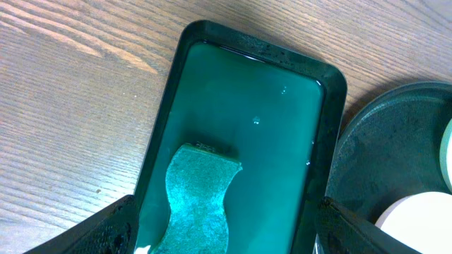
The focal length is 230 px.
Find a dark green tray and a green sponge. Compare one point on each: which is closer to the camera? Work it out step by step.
Dark green tray: at (198, 124), depth ≈ 25.7 cm
Green sponge: at (201, 171), depth ≈ 22.6 cm
Depths: 22.6 < 25.7
Closer: green sponge
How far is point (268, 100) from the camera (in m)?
0.273
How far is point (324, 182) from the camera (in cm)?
24.5
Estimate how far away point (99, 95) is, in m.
0.244
